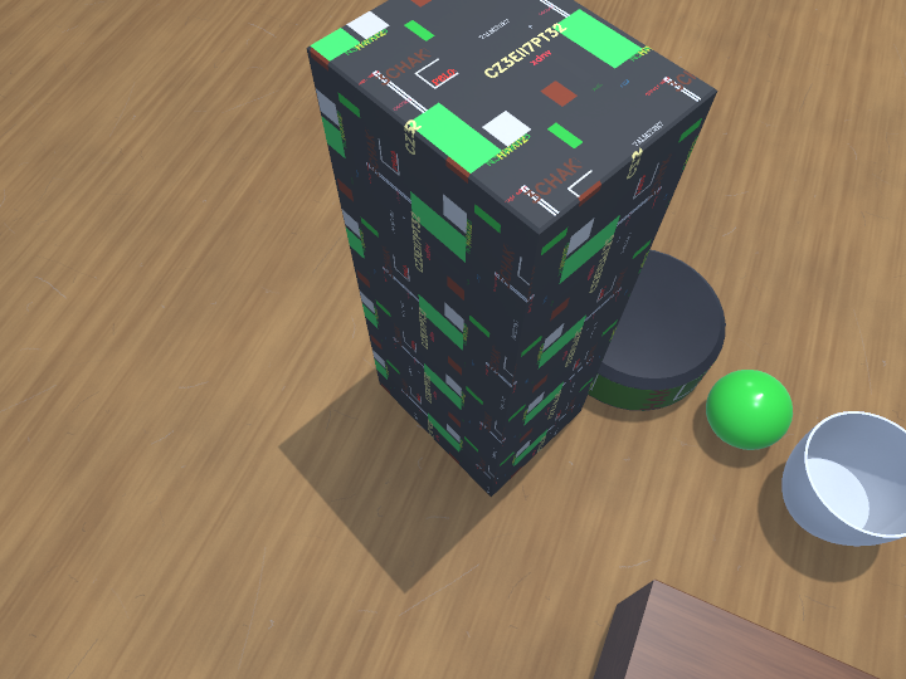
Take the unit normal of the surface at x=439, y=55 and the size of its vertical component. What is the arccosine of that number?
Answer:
0°
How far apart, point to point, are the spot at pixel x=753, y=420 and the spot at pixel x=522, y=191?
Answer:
21.9 cm
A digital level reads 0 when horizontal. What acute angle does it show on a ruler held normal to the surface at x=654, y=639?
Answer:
90°
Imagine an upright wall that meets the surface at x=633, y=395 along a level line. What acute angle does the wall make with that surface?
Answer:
0°
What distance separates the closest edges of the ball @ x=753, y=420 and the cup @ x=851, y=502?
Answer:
0.7 cm
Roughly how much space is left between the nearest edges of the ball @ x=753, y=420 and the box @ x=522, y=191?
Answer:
6.0 cm
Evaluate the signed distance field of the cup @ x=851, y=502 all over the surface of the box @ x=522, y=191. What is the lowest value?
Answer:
9.5 cm
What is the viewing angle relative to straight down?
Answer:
29°
